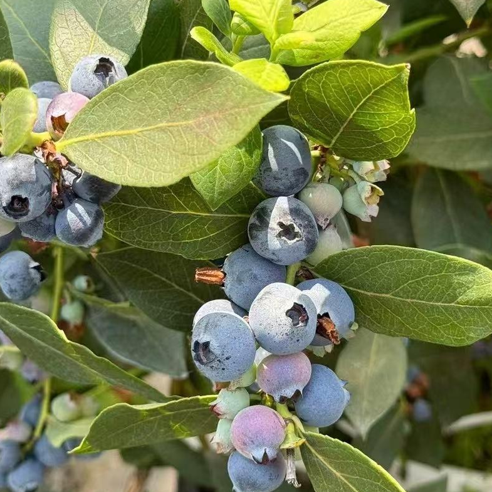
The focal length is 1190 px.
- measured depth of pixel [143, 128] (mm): 260
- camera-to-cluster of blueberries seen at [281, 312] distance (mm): 270
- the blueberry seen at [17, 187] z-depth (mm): 272
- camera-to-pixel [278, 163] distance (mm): 283
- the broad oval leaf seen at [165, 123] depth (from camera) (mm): 256
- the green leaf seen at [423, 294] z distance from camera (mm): 286
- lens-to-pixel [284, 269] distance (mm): 292
